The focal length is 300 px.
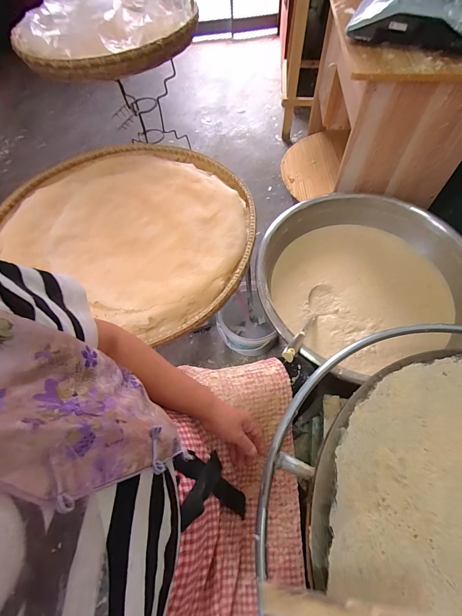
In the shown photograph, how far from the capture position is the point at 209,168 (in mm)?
1047

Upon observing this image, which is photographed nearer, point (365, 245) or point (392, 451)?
point (392, 451)

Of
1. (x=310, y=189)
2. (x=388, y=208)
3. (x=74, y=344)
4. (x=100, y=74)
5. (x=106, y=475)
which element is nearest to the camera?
(x=106, y=475)

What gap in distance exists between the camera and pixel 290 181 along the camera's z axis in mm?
1302

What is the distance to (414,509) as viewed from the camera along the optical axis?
0.434 meters

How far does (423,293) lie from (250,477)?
671 millimetres

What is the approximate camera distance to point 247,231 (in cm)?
87.9

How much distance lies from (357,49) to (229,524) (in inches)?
42.18

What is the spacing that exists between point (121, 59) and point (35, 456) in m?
1.281

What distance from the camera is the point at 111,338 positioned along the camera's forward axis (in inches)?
17.86

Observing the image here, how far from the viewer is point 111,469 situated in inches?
10.10

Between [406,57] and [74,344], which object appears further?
[406,57]

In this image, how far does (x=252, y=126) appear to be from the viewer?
1774 mm

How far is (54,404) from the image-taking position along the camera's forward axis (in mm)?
245

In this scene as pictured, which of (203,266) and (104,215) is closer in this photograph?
(203,266)

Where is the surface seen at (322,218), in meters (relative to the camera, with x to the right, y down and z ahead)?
(0.305, -0.301, 0.983)

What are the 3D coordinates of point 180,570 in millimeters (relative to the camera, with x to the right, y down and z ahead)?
(-59, 305, 373)

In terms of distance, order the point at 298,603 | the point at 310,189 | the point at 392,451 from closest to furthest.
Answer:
1. the point at 298,603
2. the point at 392,451
3. the point at 310,189

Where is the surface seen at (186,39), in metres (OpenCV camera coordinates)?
(-0.161, -0.988, 1.064)

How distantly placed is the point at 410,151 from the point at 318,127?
27.22 inches

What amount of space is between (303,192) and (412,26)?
0.703 meters

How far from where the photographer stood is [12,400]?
22.0cm

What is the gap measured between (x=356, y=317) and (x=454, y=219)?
69.4cm
